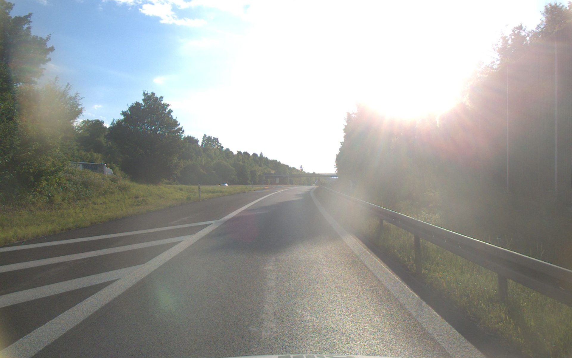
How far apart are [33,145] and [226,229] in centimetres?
1002

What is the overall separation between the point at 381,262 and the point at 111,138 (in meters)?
37.1

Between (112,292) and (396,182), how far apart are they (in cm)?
2302

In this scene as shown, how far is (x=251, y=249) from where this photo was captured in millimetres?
10140

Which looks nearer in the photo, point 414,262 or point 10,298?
point 10,298

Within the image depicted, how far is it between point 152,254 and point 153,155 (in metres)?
33.3

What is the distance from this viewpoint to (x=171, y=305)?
562cm

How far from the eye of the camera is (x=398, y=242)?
1053cm

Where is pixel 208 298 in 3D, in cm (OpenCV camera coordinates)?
(-101, 144, 594)

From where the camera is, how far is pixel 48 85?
920 inches

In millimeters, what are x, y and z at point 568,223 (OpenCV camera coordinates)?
(5733, 939, 9913)

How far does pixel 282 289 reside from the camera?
6.55 m

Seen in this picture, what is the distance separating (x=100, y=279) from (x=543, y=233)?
9088mm

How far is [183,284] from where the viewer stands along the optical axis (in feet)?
22.2

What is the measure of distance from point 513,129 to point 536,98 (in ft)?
6.89

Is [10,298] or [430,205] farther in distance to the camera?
[430,205]

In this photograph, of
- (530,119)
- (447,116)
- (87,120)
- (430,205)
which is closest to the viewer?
(530,119)

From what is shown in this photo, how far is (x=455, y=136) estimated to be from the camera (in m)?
25.2

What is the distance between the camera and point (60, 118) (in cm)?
2364

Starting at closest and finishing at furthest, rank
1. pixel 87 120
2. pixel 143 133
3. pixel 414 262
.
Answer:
pixel 414 262
pixel 87 120
pixel 143 133

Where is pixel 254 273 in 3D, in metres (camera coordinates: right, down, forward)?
(-0.56, 1.44, 7.50)

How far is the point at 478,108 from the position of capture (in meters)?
19.5

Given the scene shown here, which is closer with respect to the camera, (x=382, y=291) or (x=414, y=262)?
(x=382, y=291)
